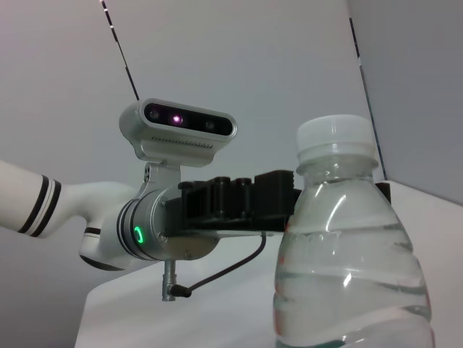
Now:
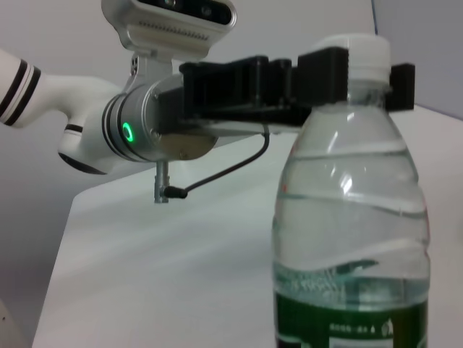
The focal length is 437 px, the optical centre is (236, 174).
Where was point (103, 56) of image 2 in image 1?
[119, 154]
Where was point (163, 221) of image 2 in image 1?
[176, 318]
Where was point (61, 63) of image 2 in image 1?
[80, 163]
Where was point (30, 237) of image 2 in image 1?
[44, 332]
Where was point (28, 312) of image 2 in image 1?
out of view
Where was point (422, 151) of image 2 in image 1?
[428, 241]
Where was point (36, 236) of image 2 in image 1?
[50, 331]
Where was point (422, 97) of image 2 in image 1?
[424, 183]
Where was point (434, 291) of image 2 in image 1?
out of view
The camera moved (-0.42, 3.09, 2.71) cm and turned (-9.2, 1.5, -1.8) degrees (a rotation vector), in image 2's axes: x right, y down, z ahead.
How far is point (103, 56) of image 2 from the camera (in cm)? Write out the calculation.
Match in image 1: (119, 154)
Lens distortion: small
Without the rotation = (119, 154) rotated by (9.2, -1.5, 1.8) degrees = (106, 78)
Disparity in y = 78 − 56 = 22 px
Pixels from centre = 78 − 174 = -96 px
Depth = (focal length × move down − pixels from centre × move ahead) ÷ disparity = (437 × 3.09 − (-96) × 2.71) ÷ 22 = (1350.33 − (-260.16)) ÷ 22 = 1610.49 ÷ 22 = 73.2 cm
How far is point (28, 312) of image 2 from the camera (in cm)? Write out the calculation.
Match in image 1: out of view, so can't triangulate
Depth by eye ≈ 87.4 cm
